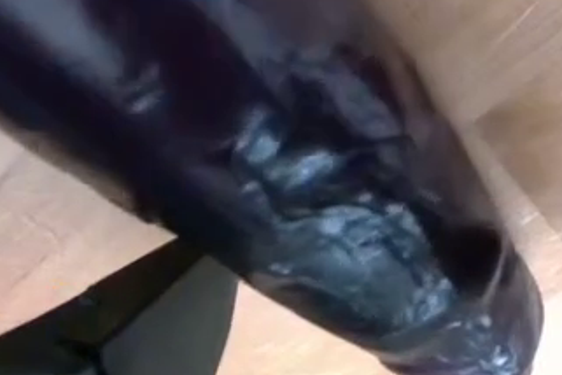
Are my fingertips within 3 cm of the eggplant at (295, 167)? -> No.
